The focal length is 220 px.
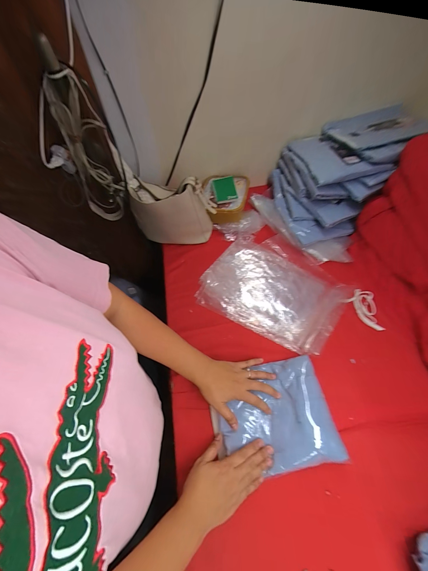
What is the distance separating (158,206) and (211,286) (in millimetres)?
273

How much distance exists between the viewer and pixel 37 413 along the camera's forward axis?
179mm

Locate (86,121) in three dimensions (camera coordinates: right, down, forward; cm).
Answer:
(-30.4, -38.9, 51.8)

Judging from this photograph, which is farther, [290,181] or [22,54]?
[290,181]

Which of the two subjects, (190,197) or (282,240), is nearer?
(190,197)

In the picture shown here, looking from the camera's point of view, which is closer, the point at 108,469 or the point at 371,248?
the point at 108,469

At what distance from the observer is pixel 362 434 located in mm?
473

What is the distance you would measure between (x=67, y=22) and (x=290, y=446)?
0.921 m

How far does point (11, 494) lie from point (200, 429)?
0.405m

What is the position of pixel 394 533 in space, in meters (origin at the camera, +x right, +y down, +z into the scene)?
(0.322, 0.442, 0.388)

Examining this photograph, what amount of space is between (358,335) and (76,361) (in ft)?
2.066

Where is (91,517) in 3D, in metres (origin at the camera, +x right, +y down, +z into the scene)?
(-0.104, 0.198, 0.186)

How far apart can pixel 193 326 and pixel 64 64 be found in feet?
2.105

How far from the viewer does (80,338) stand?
226mm

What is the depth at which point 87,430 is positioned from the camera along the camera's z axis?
21.4 centimetres

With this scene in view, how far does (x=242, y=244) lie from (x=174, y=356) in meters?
0.467

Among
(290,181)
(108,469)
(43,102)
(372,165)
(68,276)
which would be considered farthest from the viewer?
(290,181)

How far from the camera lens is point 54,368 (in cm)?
19.6

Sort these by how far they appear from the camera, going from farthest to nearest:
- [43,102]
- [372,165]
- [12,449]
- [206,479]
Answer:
[372,165] > [43,102] > [206,479] > [12,449]

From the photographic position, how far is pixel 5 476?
15.0 cm

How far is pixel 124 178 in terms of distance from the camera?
0.628 m

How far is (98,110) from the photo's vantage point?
50.0 centimetres

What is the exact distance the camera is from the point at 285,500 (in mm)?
438
